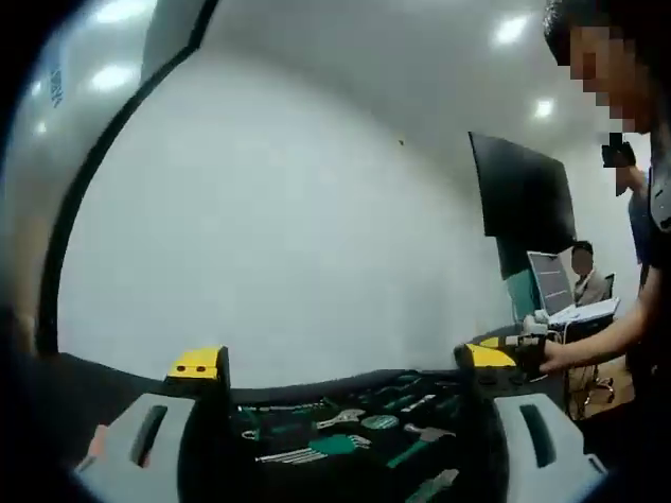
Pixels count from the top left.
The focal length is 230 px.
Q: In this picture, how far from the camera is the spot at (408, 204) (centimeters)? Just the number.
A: 134.8
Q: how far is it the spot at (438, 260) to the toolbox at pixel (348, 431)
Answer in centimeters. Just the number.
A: 132.8
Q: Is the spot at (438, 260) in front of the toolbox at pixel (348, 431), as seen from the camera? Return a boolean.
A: false
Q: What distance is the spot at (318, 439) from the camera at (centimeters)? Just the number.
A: 20.3
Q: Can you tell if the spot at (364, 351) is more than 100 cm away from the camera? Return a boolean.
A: false
